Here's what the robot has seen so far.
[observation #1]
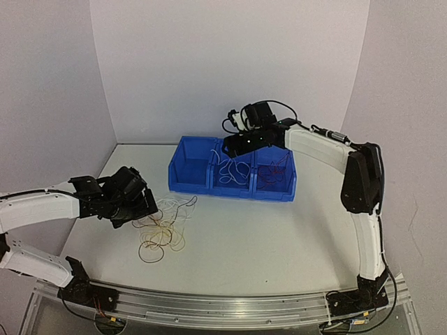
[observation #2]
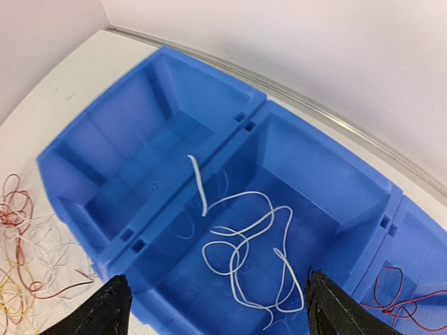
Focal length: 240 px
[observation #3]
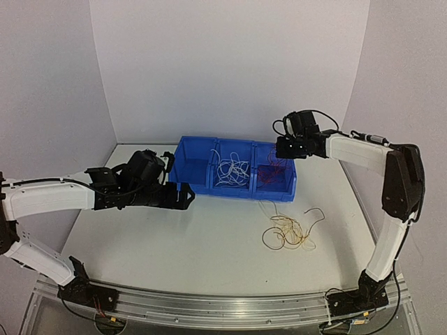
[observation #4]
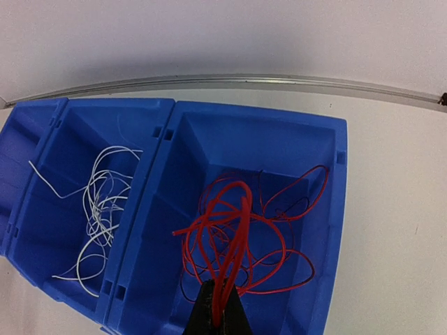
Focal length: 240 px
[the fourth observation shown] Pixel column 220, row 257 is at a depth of 25 centimeters.
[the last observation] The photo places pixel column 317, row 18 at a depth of 26 centimeters.
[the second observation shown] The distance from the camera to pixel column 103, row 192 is 31 centimeters.
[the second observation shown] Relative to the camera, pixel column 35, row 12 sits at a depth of 34 centimeters.
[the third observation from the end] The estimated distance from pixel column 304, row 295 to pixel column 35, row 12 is 71 centimeters.
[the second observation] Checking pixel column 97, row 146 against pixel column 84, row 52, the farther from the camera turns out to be pixel column 84, row 52.
